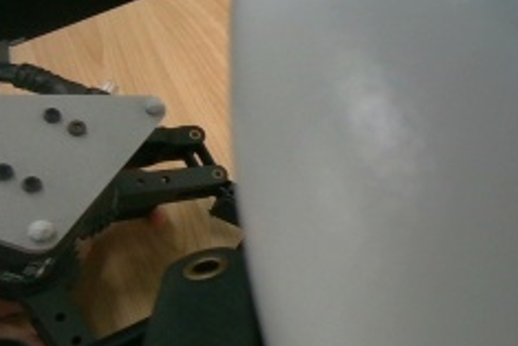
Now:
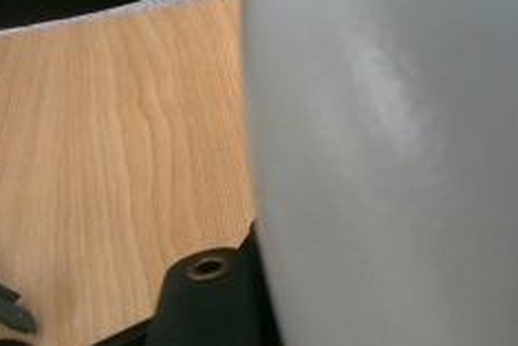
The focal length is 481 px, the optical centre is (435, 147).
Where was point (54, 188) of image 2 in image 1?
[222, 125]
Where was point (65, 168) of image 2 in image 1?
[222, 107]
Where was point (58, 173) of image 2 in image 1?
[218, 112]
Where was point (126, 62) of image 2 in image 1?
[227, 13]
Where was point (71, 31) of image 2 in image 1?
[153, 2]
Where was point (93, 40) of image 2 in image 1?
[181, 3]
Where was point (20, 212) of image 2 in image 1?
hidden
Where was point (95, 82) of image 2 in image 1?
[206, 35]
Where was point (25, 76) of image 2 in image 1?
[131, 46]
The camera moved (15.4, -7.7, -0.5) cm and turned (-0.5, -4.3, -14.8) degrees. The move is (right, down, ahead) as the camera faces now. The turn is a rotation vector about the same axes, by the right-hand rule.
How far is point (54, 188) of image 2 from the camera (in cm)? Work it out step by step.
In image 1: (222, 125)
Lens distortion: too large to triangulate
Estimated depth ~ 32.5 cm
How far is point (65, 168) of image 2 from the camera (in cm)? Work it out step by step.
In image 1: (222, 107)
Lens distortion: small
Without the rotation = (222, 107) rotated by (0.5, 4.3, 14.8) degrees = (280, 57)
Shift in x = 280 - 65 = 215 px
Pixels from centre = 280 - 435 = -155 px
Depth = (focal length * move right - pixels from centre * move ahead) / shift = (481 * 15.4 - (-155) * (-0.5)) / 215 = (7407.4 - 77.5) / 215 = 7329.9 / 215 = 34.1 cm
